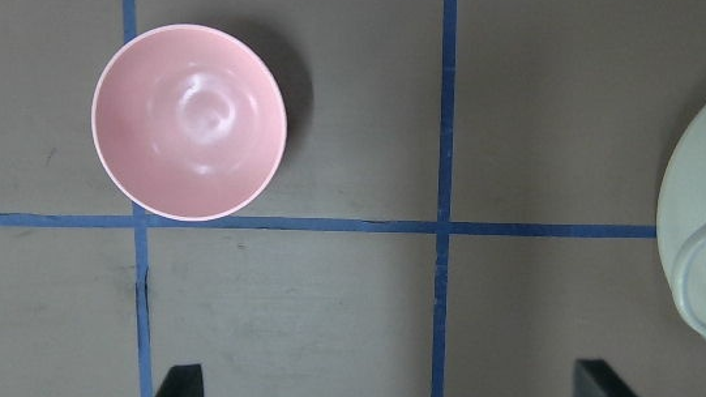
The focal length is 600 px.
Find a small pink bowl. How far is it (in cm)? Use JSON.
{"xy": [189, 115], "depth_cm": 45.9}
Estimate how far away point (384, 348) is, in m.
0.487
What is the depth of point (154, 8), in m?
0.459
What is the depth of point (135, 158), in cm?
44.1
